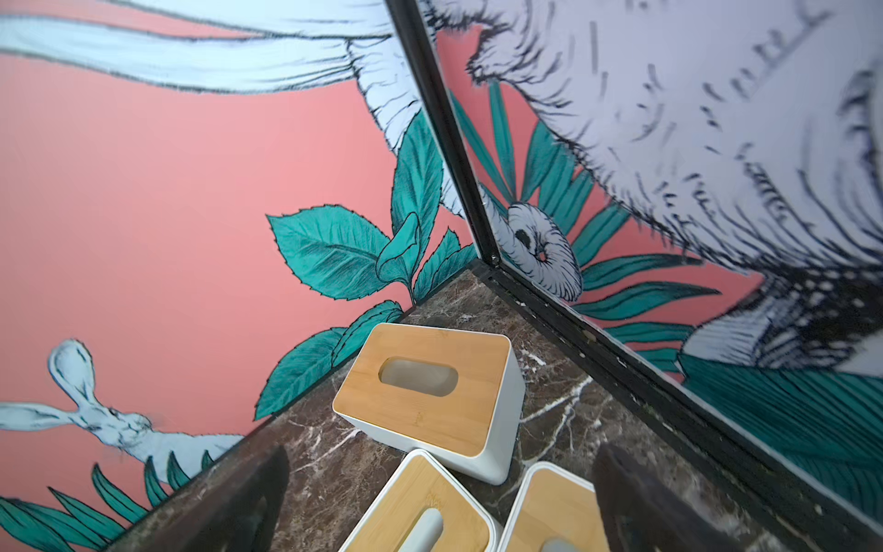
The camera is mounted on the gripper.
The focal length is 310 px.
**What's the horizontal offset of the bamboo-lidded tissue box at (430,392) from the tool tip in this view? Use a full sentence.**
Compared with the fingertips, the bamboo-lidded tissue box at (430,392) sits off to the side by 0.4 inches to the left.

**Question for the scene: gripper goes 3.4 inches ahead in its facing direction — is the bamboo-lidded tissue box at (430,392) still beyond it? Reply YES or NO.**
YES

